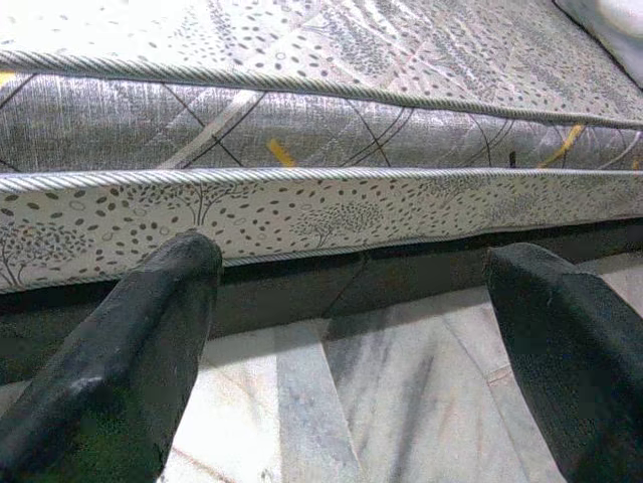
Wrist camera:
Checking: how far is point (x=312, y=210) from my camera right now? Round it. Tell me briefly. That's 15in.
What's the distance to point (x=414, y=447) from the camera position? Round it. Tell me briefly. Somewhere near 25in.
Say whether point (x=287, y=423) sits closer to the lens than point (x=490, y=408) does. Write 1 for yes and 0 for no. 1
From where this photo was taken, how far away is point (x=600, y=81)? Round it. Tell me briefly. Somewhere near 24in.
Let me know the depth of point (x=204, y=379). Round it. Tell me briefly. 22in, roughly.
